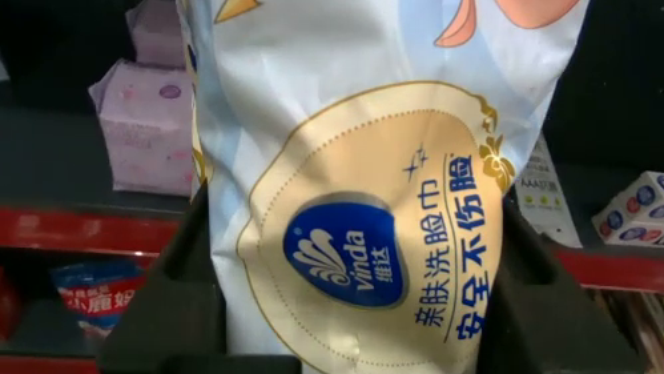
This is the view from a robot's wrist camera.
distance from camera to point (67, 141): 44.9 cm
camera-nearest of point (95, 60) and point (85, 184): point (85, 184)
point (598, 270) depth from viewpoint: 47.9 cm
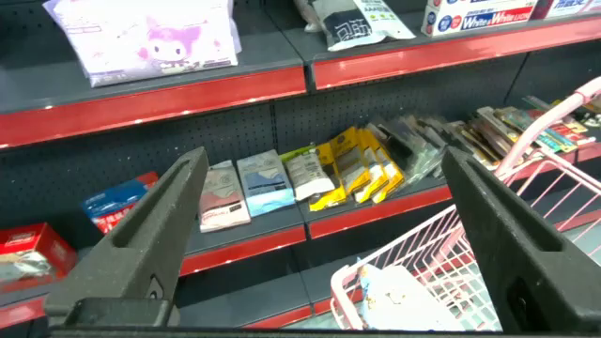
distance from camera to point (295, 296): 101.2 cm
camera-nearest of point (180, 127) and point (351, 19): point (351, 19)
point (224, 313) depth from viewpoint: 98.7 cm
